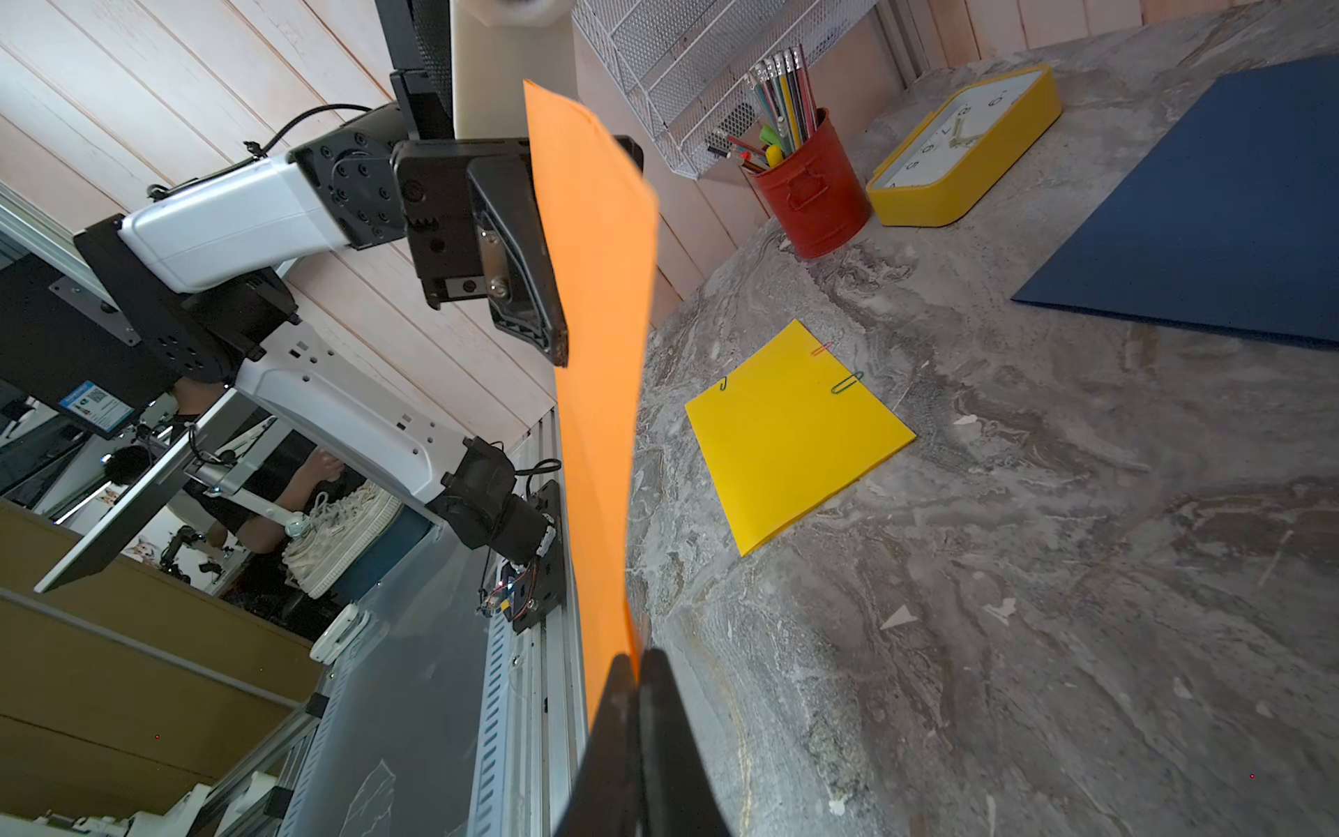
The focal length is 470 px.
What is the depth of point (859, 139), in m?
0.666
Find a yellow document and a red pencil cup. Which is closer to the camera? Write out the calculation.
Yellow document: pixel (792, 428), depth ≈ 41.2 cm
Red pencil cup: pixel (811, 190), depth ≈ 50.7 cm
Depths: 41.2 < 50.7
Closer to the camera: yellow document
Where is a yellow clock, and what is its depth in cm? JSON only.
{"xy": [973, 137], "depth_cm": 42.1}
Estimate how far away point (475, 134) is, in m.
0.178
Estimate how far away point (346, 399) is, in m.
0.420
